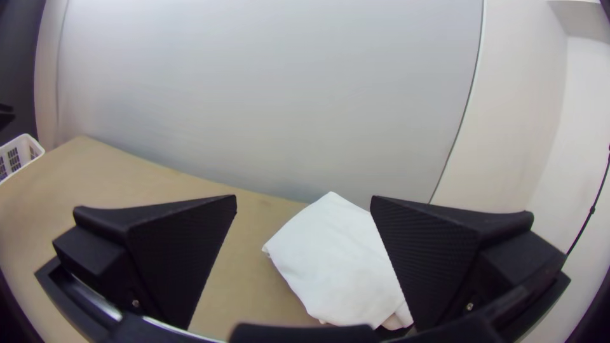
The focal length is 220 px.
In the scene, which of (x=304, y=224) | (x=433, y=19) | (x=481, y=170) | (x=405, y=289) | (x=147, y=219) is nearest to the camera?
(x=147, y=219)

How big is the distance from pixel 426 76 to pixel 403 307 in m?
0.599

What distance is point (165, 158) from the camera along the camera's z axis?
64.6cm

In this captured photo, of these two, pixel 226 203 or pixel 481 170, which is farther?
pixel 481 170

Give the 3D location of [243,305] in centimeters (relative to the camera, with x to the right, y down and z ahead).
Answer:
(-10.4, 26.7, 28.0)

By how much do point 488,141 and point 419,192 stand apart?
352 mm

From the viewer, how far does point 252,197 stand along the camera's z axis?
0.593 m

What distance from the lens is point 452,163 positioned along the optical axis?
2.154ft

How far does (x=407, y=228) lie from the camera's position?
72mm

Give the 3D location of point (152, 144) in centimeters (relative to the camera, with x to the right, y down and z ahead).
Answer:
(-53.7, -0.4, 62.9)

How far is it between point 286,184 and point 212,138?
27.2 centimetres

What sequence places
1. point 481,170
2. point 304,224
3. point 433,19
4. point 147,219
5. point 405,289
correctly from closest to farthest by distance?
point 147,219 < point 405,289 < point 304,224 < point 433,19 < point 481,170

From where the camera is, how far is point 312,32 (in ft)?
1.719

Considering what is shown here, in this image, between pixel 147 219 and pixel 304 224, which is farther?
pixel 304 224

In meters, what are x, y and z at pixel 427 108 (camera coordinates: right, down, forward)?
(0.382, -0.117, 0.599)

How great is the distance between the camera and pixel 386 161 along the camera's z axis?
0.657 m

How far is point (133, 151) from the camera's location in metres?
0.636

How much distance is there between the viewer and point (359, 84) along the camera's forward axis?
575 millimetres

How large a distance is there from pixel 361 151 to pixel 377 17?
1.306 feet

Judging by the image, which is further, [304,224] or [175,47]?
[175,47]

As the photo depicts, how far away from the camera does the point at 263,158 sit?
2.125 feet

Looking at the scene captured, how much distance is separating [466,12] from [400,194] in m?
0.692

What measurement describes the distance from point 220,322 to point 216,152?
1.637ft
